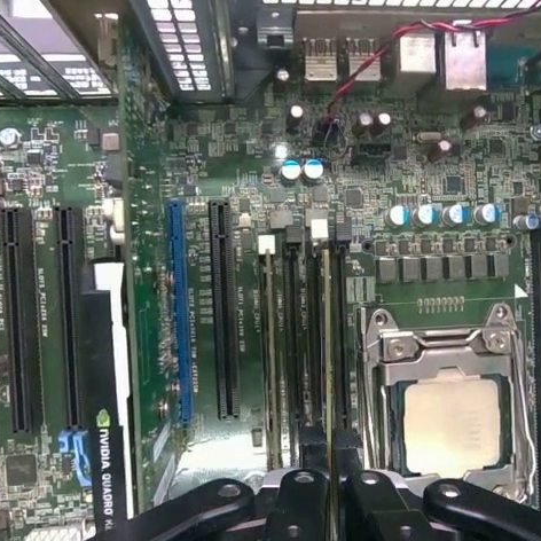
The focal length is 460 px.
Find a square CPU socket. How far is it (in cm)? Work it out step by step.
Pixel: (453, 422)
Endpoints: (404, 425), (500, 425)
Size in pixels = 500 - 404 = 96 px
True size ~ 4.4 cm
Depth = focal length * true size / size in pixels = 460 * 4.4 / 96 = 21.1 cm
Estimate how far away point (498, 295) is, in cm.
20.5
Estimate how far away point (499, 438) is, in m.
0.200
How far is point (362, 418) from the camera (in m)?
0.198
